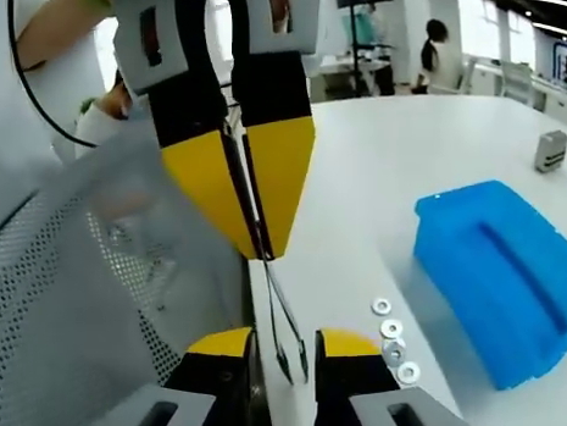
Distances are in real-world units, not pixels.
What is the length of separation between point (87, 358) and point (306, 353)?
0.139 metres

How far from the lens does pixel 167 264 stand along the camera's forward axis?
174 mm

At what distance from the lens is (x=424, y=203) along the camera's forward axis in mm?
188

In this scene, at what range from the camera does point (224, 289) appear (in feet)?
0.675

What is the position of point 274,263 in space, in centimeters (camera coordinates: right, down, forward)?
(-0.8, 4.6, 23.1)

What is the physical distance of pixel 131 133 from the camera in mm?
189

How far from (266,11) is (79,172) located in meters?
0.162

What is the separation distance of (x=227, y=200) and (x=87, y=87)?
188.45 inches

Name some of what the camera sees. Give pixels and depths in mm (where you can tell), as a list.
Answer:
- tweezers (301, 354)
- washers (392, 343): 151 mm
- container (505, 277)

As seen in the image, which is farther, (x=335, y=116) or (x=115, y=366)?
(x=335, y=116)

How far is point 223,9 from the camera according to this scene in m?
2.941

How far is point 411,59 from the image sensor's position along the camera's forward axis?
3305 millimetres

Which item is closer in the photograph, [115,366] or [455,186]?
[115,366]

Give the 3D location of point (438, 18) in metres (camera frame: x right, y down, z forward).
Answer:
(2.316, -2.860, 2.469)

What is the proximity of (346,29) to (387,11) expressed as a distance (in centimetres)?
279.9

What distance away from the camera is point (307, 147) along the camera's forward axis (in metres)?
0.072

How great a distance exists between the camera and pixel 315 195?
0.310 meters

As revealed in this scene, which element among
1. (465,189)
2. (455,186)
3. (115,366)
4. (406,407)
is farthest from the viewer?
(455,186)
